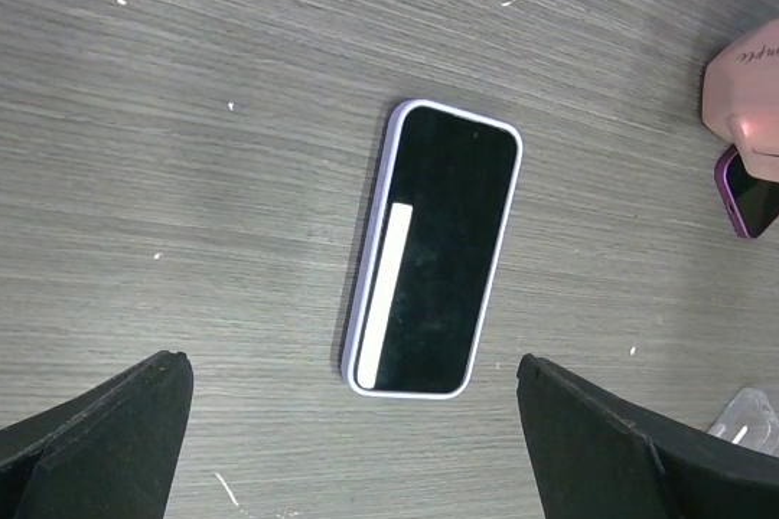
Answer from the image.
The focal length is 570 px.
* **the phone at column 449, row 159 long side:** 5.9 inches
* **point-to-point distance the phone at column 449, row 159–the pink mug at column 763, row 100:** 7.3 inches
